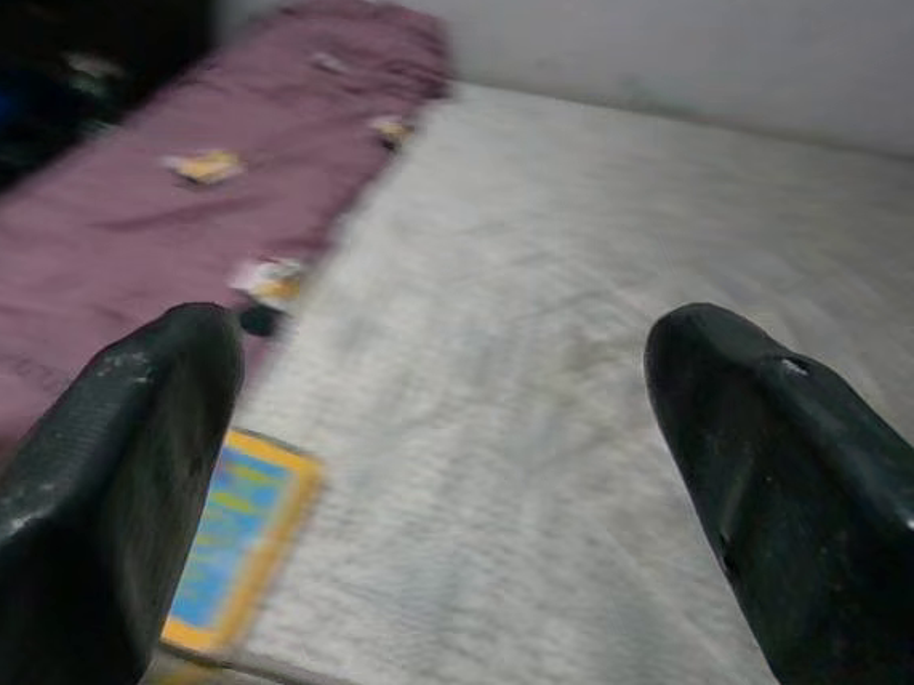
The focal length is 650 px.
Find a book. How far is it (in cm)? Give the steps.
Location: (234, 532)
Edges: (210, 651), (279, 442)
Span in pixels = sqrt((279 - 210)**2 + (651 - 442)**2) = 220 px
Actual span ~ 16.3 cm
Depth = focal length * actual span / span in pixels = 650 * 16.3 / 220 = 48.2 cm
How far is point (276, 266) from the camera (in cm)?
75.1
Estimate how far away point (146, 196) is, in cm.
86.7
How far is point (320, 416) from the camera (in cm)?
59.8
